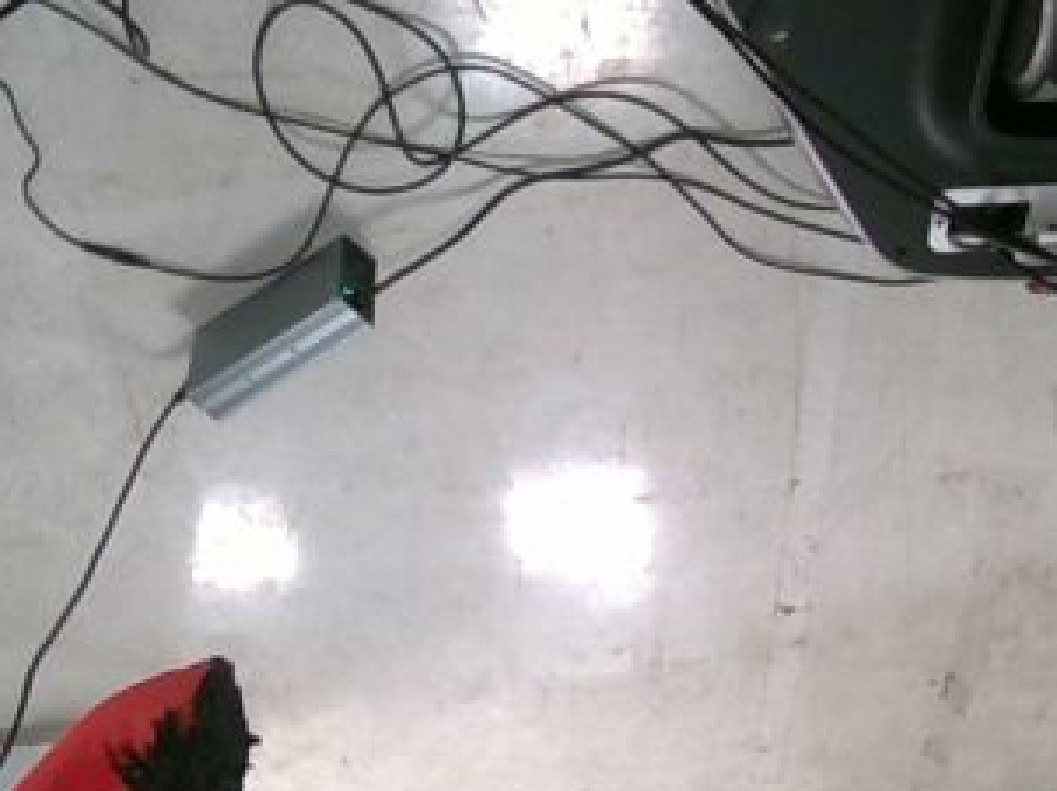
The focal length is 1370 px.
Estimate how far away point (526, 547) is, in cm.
174.6
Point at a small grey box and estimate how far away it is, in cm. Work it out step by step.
Pixel: (313, 302)
Edge pixels: (188, 382), (373, 269)
Size in pixels = sqrt((373 - 188)^2 + (382 - 269)^2) = 217 px
Actual size: about 22.1 cm
Distance = focal length * actual size / size in pixels = 1370 * 22.1 / 217 = 139.5 cm
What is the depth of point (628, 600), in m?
1.845
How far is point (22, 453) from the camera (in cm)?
155.4
